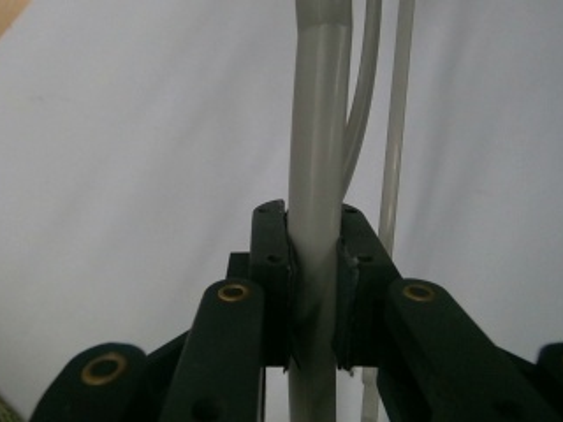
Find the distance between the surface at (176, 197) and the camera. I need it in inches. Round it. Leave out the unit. 10
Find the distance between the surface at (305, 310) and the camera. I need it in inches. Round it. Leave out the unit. 3
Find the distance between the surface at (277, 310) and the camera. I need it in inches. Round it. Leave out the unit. 3
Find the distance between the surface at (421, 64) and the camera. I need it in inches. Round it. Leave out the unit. 10
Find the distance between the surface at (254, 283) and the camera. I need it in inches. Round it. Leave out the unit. 3
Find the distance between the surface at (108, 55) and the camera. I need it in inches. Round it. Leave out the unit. 12
